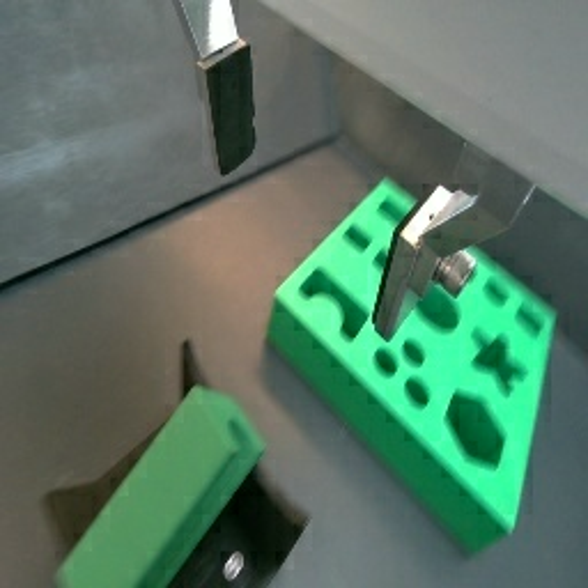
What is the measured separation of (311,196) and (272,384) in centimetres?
24.0

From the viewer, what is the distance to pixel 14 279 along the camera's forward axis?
32.5 cm

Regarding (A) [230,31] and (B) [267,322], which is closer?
(A) [230,31]

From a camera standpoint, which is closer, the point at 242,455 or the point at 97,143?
the point at 242,455

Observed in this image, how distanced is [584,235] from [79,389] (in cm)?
55.7

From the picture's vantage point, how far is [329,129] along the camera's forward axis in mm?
590

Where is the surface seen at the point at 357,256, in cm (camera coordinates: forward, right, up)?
(37.8, 7.4, 3.0)

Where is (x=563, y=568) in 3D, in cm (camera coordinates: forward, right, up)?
(30.6, 23.7, -17.7)

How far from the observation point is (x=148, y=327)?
0.334 meters

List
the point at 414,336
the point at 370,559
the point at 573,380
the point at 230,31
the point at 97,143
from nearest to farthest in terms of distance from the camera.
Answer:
the point at 230,31 → the point at 370,559 → the point at 414,336 → the point at 97,143 → the point at 573,380

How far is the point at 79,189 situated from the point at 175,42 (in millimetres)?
179

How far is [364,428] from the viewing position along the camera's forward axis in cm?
31.7

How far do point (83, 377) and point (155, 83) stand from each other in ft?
0.846

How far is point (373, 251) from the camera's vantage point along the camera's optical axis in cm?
38.8

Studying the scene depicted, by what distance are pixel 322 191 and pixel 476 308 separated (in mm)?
235

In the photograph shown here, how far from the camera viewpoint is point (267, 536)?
0.247 m

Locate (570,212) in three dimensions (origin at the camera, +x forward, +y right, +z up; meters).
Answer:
(0.433, 0.346, 0.075)

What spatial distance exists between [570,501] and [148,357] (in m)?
0.411

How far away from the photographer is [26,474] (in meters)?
0.251

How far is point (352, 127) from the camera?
587 millimetres

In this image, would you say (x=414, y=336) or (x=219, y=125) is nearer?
(x=219, y=125)

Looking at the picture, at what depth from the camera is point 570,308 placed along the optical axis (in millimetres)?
450

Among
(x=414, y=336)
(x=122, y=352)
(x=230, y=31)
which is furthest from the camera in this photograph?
(x=414, y=336)
